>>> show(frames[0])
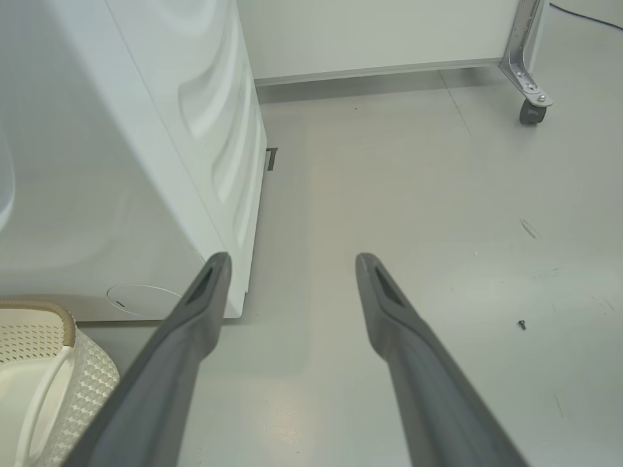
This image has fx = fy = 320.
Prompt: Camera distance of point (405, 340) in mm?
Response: 79mm

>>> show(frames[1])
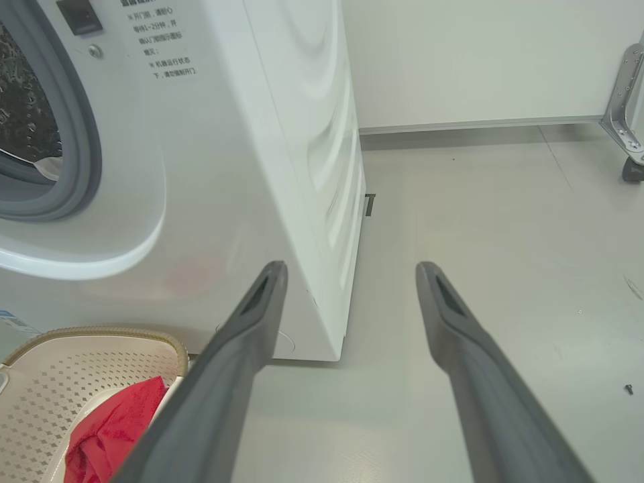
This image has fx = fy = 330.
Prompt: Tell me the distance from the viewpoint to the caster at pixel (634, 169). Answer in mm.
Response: 690mm

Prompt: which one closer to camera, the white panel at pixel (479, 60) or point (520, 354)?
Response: point (520, 354)

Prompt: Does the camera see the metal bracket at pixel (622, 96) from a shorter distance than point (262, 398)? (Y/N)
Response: N

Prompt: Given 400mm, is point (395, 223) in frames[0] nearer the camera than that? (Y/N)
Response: N

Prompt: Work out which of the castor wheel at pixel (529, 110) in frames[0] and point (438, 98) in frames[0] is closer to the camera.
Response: the castor wheel at pixel (529, 110) in frames[0]

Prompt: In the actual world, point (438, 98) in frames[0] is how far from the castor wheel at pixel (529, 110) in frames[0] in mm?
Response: 221mm

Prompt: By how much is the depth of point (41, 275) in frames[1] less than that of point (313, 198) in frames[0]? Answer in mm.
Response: 258mm

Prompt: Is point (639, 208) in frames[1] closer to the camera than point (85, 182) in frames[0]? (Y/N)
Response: N

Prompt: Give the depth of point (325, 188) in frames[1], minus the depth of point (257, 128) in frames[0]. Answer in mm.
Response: -275mm

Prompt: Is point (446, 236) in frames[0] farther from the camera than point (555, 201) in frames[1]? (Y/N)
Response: N

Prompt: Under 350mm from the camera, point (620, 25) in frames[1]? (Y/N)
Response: N

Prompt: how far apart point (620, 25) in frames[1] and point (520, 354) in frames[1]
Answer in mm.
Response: 731mm

